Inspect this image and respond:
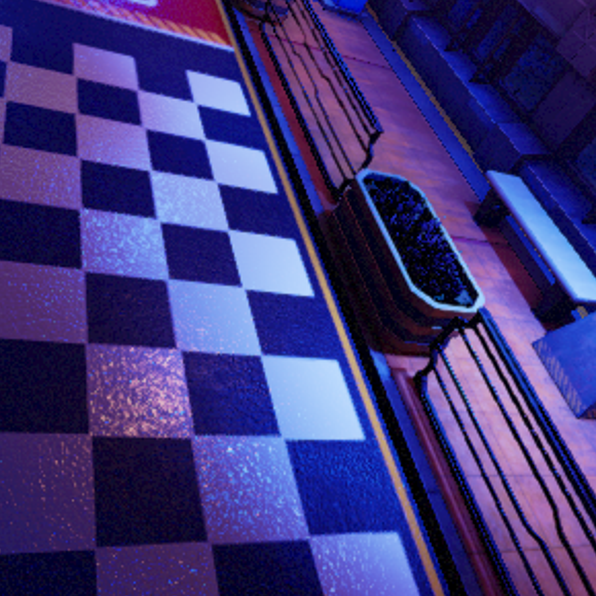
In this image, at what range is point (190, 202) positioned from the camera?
803cm

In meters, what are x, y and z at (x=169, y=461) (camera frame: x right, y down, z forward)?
(-1.12, 1.35, 5.72)

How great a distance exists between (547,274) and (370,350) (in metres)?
4.16

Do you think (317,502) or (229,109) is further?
(229,109)

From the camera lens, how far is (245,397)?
257 inches

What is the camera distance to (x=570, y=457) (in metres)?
5.76

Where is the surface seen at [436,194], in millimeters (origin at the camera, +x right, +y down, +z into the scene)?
(2134, -1697, 10534)

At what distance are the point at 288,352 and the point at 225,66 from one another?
5.86m

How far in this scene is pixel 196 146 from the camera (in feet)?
29.0

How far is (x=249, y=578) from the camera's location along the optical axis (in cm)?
543

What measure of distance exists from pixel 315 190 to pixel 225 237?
181 cm

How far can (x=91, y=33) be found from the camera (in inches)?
377

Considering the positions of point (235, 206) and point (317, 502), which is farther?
point (235, 206)

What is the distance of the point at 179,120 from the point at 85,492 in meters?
5.63

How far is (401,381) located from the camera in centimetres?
738

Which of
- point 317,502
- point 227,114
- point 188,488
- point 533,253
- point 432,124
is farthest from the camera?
point 432,124

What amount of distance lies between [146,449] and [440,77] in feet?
33.6

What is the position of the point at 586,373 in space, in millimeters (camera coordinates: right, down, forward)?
(3324, 805, 8307)

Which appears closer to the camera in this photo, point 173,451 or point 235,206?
point 173,451

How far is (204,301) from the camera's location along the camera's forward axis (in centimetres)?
707

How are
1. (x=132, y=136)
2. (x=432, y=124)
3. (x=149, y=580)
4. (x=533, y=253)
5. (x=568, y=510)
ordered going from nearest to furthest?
(x=149, y=580) → (x=568, y=510) → (x=132, y=136) → (x=533, y=253) → (x=432, y=124)

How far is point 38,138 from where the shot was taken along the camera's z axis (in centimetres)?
752

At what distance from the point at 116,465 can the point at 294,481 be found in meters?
1.64
